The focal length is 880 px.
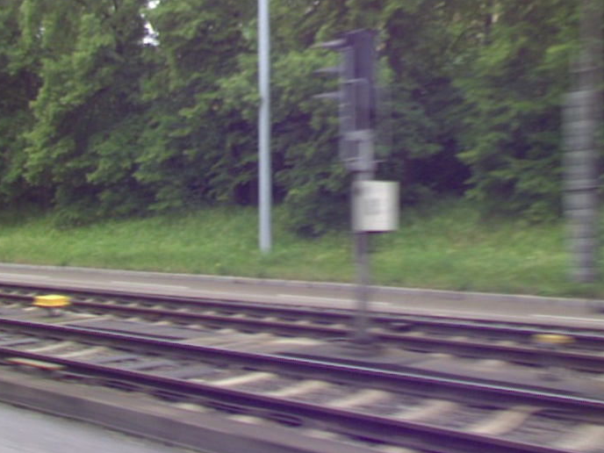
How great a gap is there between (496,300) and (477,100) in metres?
6.49

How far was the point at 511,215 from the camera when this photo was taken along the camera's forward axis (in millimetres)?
23645

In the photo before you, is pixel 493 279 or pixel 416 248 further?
pixel 416 248

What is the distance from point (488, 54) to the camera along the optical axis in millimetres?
26187

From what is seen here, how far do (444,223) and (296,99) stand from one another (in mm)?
5297

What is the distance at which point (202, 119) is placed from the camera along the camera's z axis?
102 ft

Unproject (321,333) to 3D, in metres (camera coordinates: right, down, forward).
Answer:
(0.24, 1.27, 10.75)

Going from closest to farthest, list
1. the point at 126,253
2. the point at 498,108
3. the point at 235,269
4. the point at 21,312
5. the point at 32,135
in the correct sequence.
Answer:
the point at 21,312 < the point at 498,108 < the point at 235,269 < the point at 126,253 < the point at 32,135

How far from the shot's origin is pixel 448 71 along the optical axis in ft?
118

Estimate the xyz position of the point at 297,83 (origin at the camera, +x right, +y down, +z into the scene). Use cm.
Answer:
(-15, -386, 2426)

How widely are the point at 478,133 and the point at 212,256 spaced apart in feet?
27.8

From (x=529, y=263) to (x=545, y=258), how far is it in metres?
0.38

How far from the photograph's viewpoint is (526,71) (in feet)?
76.2

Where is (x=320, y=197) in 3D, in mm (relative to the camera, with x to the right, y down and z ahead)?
(538, -823, 25581)

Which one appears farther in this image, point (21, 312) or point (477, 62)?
point (477, 62)

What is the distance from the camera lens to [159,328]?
37.6 ft

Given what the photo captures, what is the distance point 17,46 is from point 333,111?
2459 cm

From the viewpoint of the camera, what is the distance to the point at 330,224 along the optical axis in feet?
84.3

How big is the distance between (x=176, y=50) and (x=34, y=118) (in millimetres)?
8481

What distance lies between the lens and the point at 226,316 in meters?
13.8

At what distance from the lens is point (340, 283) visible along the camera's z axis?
876 inches

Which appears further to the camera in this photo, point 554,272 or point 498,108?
point 498,108

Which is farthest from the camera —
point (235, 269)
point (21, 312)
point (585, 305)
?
point (235, 269)
